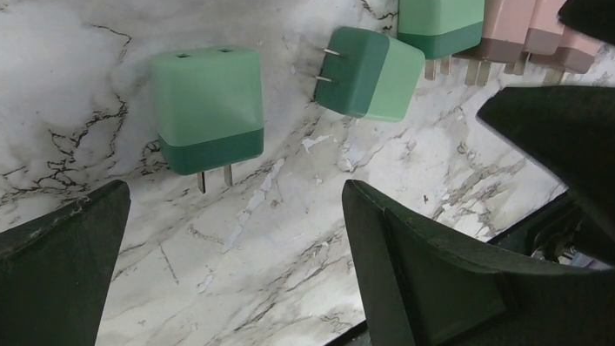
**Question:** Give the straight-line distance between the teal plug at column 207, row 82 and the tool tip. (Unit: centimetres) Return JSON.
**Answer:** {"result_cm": 4.3}

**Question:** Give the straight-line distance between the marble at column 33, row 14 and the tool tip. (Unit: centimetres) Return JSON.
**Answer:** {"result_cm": 9.6}

